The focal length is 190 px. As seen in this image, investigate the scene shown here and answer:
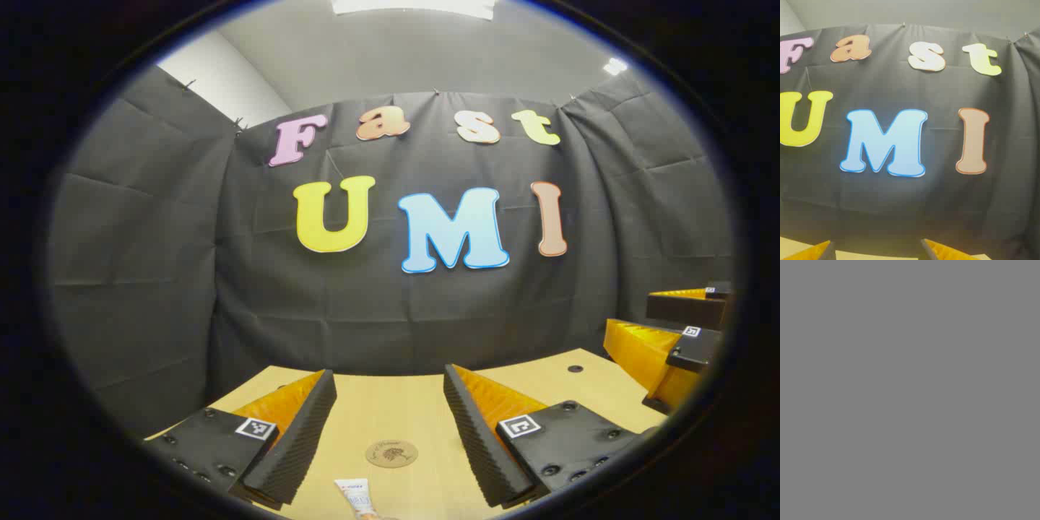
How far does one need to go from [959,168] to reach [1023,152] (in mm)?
349

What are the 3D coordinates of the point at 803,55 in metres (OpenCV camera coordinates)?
(-0.590, -0.525, 0.907)

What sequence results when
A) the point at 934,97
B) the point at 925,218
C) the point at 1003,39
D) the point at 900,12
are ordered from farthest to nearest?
the point at 900,12
the point at 1003,39
the point at 934,97
the point at 925,218

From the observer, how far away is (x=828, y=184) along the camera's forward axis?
68.8 centimetres

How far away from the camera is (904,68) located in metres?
0.90

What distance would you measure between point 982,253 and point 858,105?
3.083ft

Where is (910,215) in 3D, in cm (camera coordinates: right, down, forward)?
(1.3, 37.1, 66.8)

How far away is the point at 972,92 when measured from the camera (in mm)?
862

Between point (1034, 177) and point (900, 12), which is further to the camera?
point (900, 12)

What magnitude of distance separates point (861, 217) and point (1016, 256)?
2.603 feet

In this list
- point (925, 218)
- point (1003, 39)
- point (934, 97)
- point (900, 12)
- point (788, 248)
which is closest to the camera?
point (788, 248)

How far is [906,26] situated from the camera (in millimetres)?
1047

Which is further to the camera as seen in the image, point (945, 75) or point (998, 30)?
point (998, 30)

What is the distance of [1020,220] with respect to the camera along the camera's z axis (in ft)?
2.21

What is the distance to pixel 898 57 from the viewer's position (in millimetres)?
928

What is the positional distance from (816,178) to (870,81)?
554 mm

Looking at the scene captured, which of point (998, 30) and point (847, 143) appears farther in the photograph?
point (998, 30)

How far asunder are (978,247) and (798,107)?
3.629ft

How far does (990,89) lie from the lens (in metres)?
0.88

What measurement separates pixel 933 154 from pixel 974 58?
673 millimetres

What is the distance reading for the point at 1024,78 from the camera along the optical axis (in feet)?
3.06

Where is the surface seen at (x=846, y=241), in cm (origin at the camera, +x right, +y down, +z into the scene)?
(-24.5, 51.0, 61.4)

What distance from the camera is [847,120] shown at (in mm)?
784
